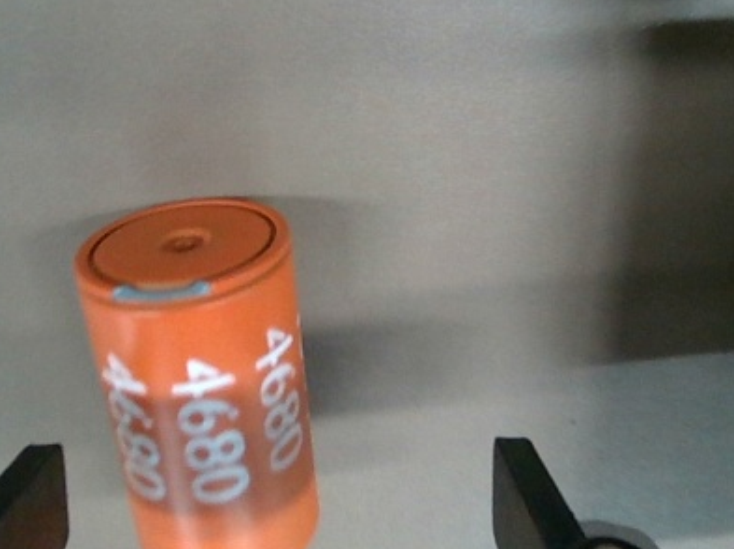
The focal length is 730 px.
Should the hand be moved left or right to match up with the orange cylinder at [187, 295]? Left.
